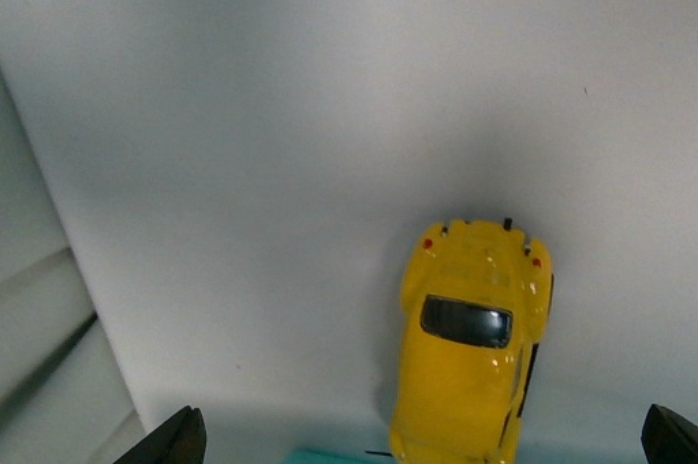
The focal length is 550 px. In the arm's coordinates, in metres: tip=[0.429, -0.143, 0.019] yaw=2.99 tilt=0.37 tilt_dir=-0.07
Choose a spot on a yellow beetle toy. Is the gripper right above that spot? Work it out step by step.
Yellow beetle toy: at (474, 351)
Going straight down, the gripper lands at: (479, 260)
Offset right in the image ≈ 0.004 m
Offset up in the image ≈ -0.021 m
Image right, in the arm's axes = (cos(yaw), sin(yaw)) = (cos(2.99), sin(2.99)) = (-0.989, 0.151)
Image up, in the arm's axes = (-sin(yaw), cos(yaw)) = (-0.151, -0.989)
Move = offset right × image right + offset up × image up = 0.004 × (-0.989, 0.151) + (-0.021) × (-0.151, -0.989) = (-0.001, 0.021) m
New position = tip + move = (0.429, -0.143) + (-0.001, 0.021) = (0.428, -0.122) m
Length of the move = √((-0.001)² + 0.021²) = 0.021 m
Lined up (within 0.02 m)? 0.021 ≥ 0.02, so no
